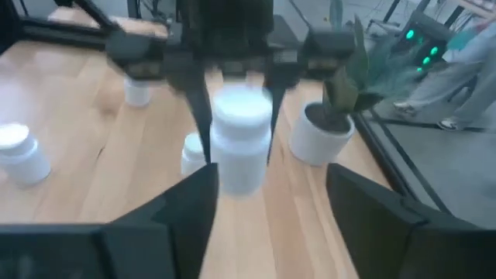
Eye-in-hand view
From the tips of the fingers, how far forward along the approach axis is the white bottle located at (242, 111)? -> 4 cm.
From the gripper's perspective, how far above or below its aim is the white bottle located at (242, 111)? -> 2 cm up.
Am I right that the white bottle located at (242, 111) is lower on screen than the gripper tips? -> No.
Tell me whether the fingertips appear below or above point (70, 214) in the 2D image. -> Above.
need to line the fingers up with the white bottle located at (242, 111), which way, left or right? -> Left.
